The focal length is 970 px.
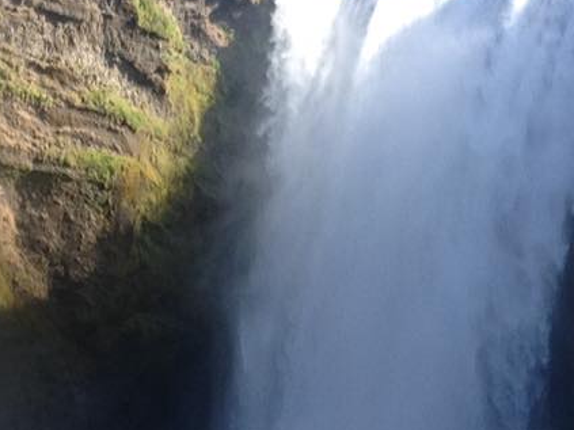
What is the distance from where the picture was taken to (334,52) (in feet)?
98.1

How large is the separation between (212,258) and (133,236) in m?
2.44

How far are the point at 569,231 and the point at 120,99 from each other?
1256 cm

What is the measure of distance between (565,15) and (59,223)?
48.6 feet

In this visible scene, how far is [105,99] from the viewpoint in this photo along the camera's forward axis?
87.9 feet

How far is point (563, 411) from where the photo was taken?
2311 centimetres

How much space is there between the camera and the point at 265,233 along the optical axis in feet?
91.6

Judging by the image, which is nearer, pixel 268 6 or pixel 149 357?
pixel 149 357

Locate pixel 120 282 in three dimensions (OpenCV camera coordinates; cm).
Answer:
(-420, 170, 2536)

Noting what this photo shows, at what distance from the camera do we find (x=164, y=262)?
1028 inches

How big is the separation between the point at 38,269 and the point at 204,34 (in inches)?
351

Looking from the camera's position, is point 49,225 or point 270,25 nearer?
point 49,225

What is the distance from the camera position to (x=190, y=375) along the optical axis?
26.4 m

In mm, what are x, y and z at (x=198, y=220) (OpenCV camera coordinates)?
(-2380, 129, 26994)

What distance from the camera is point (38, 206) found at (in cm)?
2488

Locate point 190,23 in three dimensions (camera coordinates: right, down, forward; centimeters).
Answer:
(-285, -572, 2918)

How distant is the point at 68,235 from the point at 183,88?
580cm

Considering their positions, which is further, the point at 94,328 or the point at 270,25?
the point at 270,25

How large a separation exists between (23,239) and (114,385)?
14.1 ft

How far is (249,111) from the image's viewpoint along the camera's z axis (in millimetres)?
29055

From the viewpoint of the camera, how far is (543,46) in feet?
86.7
